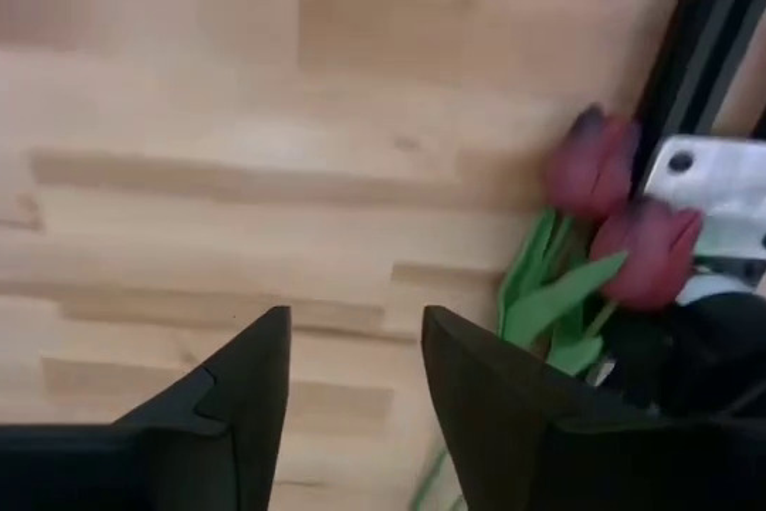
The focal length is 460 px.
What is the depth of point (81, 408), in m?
0.299
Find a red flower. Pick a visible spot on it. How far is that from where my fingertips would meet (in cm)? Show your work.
Where the fingertips would meet: pixel (368, 332), depth: about 10.9 cm
Red flower: pixel (653, 232), depth: about 18.4 cm
Ahead = object depth - fingertip depth = 18.4 - 10.9 = 7.5 cm
Right of the fingertips: about 12.2 cm
Down from the fingertips: about -2.7 cm
Total distance = sqrt(ahead^2 + right^2 + down^2) = sqrt(7.5^2 + 12.2^2 + (-2.7)^2) = 14.6 cm
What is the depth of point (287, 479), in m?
0.323
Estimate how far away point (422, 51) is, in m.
0.192
